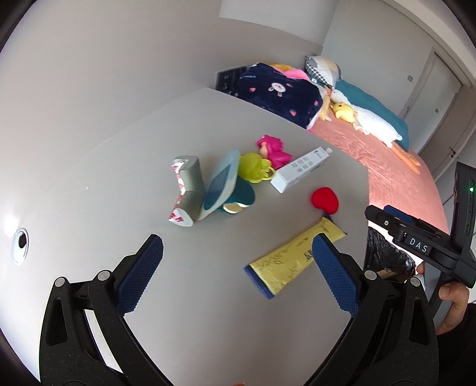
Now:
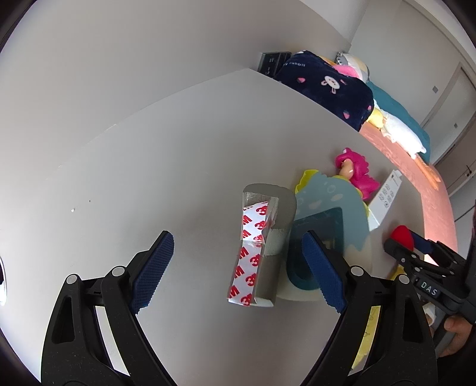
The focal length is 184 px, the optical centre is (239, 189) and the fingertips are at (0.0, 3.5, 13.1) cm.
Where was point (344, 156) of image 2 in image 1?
[261, 140]
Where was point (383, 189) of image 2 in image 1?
[299, 160]
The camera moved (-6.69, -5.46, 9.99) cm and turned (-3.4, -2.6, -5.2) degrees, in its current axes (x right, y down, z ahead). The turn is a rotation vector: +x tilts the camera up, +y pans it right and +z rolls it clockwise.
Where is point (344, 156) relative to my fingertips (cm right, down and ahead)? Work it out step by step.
In image 1: (261, 140)
Lens distortion: too large to triangulate
Estimated depth: about 19.0 cm
Right of the camera: about 12.5 cm
Down from the camera: about -3.9 cm
Offset = (right, down, depth) - fingertips = (12.5, -3.9, 19.0) - (0.0, 3.5, 13.1) = (12.5, -7.4, 5.9) cm
Between the fingers? no
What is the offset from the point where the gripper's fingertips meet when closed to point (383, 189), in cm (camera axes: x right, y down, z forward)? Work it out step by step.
In image 1: (299, 160)
Lens distortion: too large to triangulate
Estimated depth: about 17.9 cm
Right of the camera: about 18.3 cm
Down from the camera: about 0.1 cm
Offset = (right, down, depth) - fingertips = (18.3, 0.1, 17.9) - (0.0, 3.5, 13.1) = (18.3, -3.4, 4.8) cm
Between the fingers? no
